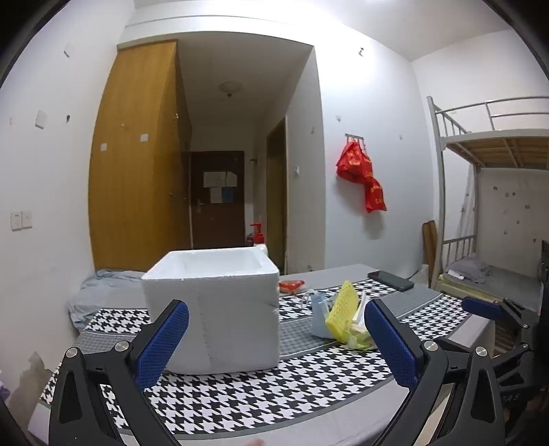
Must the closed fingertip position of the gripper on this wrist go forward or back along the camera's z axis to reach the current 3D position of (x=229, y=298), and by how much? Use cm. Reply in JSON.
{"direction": "forward", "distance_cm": 11.7}

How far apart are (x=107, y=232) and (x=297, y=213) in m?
1.733

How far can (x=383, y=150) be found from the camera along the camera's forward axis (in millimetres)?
1678

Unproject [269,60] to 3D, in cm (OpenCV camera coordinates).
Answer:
(-6.7, -188.8, 165.1)

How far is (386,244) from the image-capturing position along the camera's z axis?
182.6 centimetres

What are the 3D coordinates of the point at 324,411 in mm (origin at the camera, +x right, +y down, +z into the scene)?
(60, 214, 192)

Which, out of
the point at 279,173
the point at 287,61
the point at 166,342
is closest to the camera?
the point at 166,342

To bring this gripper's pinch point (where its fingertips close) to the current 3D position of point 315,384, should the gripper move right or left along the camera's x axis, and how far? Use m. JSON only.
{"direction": "right", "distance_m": 0.056}

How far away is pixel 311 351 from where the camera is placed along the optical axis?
12.73 inches

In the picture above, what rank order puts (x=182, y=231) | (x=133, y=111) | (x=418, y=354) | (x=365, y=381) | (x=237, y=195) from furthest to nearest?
(x=237, y=195) → (x=182, y=231) → (x=133, y=111) → (x=365, y=381) → (x=418, y=354)

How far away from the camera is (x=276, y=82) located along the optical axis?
2.100 meters

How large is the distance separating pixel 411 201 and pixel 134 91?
109.83 inches

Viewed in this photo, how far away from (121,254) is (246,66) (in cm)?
222.8

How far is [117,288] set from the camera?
1.040m

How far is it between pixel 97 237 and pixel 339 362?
1.712 meters

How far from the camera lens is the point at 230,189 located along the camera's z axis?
387.9 centimetres

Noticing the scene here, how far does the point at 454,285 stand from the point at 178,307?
1.700 m

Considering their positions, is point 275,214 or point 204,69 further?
point 275,214

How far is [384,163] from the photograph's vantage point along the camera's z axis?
170.0 centimetres

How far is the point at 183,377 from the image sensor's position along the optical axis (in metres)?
0.245

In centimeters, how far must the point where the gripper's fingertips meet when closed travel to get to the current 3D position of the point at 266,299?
13.6

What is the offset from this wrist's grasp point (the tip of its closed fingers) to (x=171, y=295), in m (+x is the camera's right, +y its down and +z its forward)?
(-0.128, 0.035, 0.101)

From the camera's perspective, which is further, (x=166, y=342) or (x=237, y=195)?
(x=237, y=195)

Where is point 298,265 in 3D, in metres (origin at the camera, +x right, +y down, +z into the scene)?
(0.227, 0.268, 2.149)

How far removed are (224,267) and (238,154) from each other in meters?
3.864

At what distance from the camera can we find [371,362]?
0.274 metres

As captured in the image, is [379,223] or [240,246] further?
[240,246]
